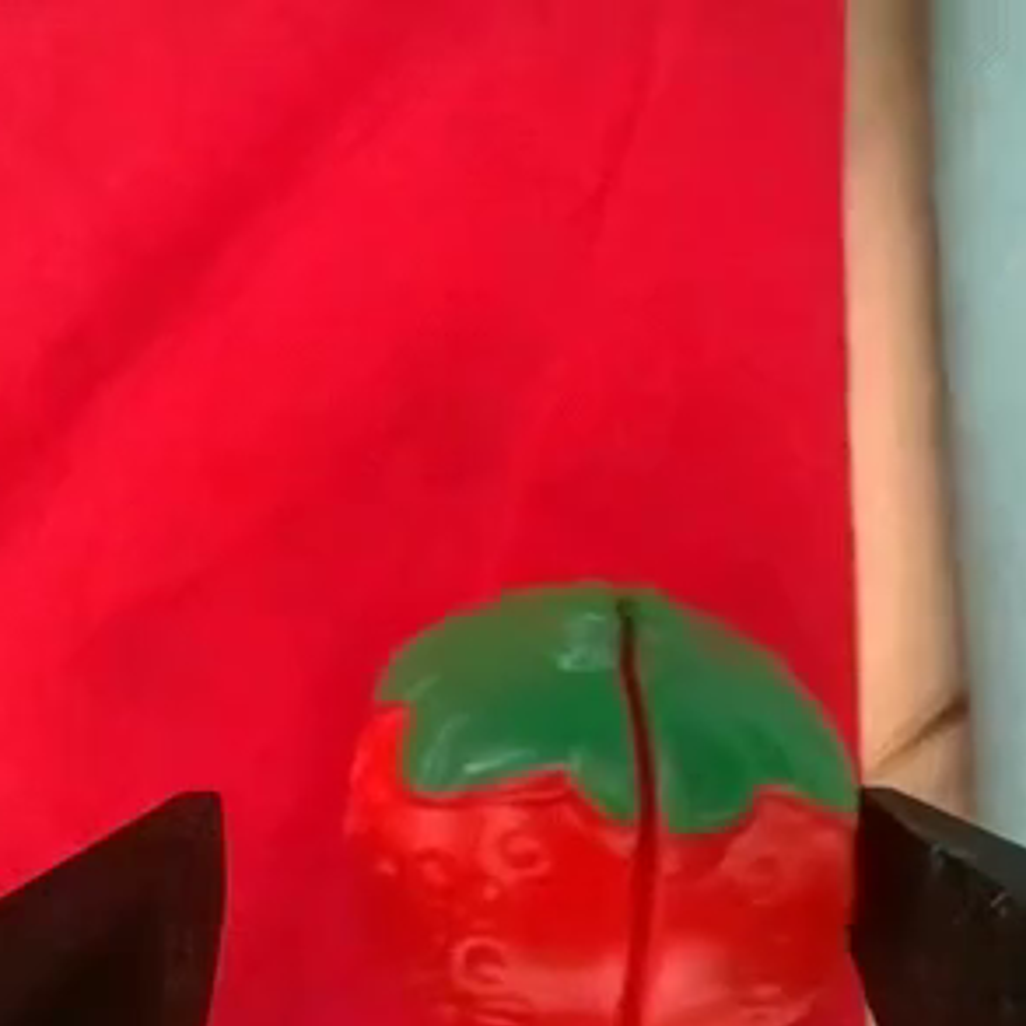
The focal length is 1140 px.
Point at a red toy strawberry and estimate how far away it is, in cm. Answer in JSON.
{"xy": [607, 842], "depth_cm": 8.4}
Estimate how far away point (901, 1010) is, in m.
0.081
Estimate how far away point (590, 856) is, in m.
0.084
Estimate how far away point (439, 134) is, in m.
0.121
